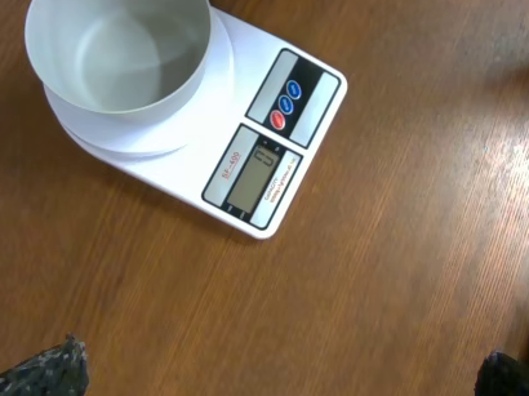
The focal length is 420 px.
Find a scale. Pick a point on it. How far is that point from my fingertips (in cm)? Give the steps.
Where the fingertips would meet: pixel (284, 372), depth ≈ 9.5 cm
Scale: pixel (226, 154), depth ≈ 32.3 cm
Forward = object depth - fingertip depth = 32.3 - 9.5 = 22.8 cm
Right of the fingertips ≈ -4.7 cm
Down from the fingertips ≈ -8.7 cm
Total distance = √(forward² + right² + down²) = √(22.8² + (-4.7)² + (-8.7)²) = 24.9 cm
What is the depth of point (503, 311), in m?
0.332
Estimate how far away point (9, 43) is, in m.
0.358
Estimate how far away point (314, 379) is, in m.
0.318
